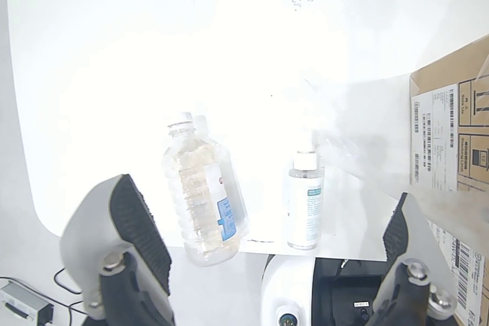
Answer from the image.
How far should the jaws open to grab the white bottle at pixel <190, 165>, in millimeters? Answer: 58 mm.
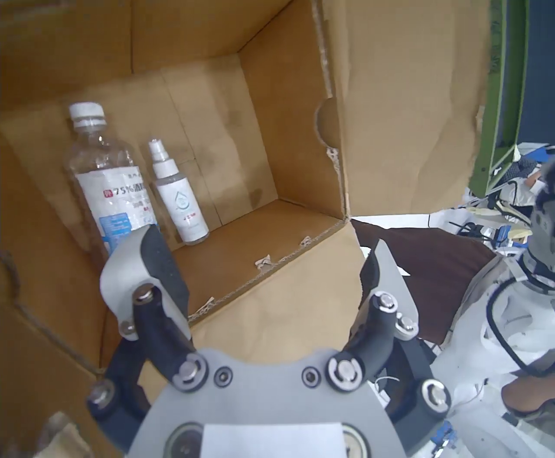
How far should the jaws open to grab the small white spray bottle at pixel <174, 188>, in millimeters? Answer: 39 mm.
